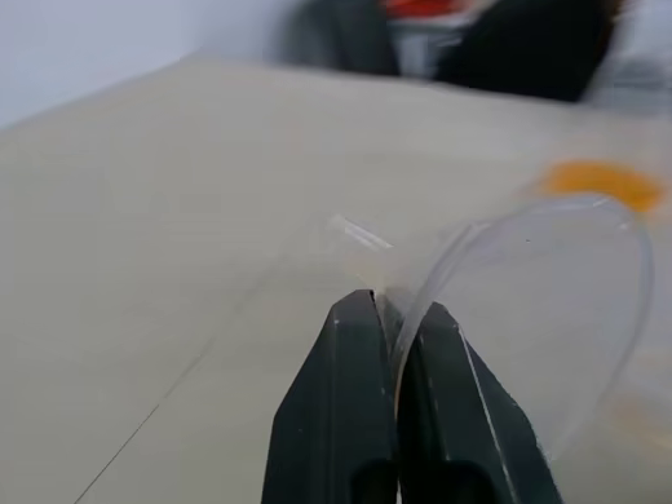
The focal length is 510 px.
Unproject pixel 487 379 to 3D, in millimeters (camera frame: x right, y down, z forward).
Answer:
(20, 17, 68)

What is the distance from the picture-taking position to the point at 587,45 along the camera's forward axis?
83.4 cm

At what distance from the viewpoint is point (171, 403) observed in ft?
0.83

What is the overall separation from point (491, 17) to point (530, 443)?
0.96m

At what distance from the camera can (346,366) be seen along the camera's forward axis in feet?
0.22

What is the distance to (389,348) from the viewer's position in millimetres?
77

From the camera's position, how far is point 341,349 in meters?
0.07

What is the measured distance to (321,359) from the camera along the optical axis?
0.07 m

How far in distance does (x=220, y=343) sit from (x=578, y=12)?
0.83 metres

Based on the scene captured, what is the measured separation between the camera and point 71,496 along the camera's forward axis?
21.1cm

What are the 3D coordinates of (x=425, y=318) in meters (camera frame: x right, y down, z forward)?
(0.014, 0.010, 0.077)

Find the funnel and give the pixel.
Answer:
[539,313]

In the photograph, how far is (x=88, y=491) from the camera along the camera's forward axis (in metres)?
0.21
